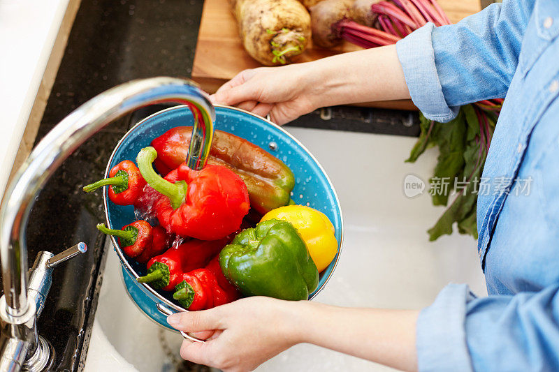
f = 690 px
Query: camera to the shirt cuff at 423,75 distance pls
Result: 75.3cm
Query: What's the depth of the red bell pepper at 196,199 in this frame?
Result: 64.1cm
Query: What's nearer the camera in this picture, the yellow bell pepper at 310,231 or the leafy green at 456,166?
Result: the yellow bell pepper
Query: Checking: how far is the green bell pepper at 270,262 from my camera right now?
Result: 63.2cm
